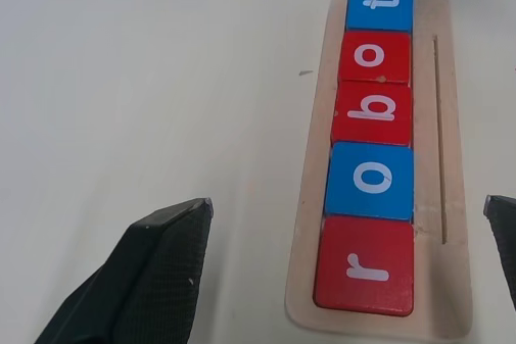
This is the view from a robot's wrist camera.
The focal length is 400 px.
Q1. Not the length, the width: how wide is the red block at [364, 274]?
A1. approx. 28 mm

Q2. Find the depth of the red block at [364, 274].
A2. approx. 117 mm

